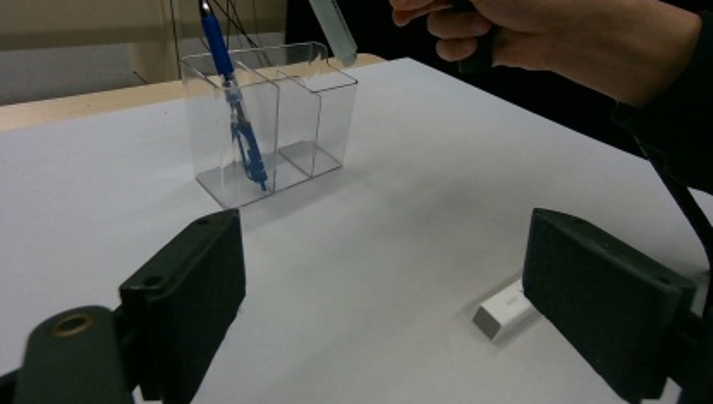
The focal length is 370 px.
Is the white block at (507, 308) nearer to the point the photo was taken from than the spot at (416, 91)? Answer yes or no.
yes

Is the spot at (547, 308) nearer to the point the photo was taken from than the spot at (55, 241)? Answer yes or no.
yes

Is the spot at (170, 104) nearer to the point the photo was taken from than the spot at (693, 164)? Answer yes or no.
no

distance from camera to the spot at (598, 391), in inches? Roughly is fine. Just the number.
9

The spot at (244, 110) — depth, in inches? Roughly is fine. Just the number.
10

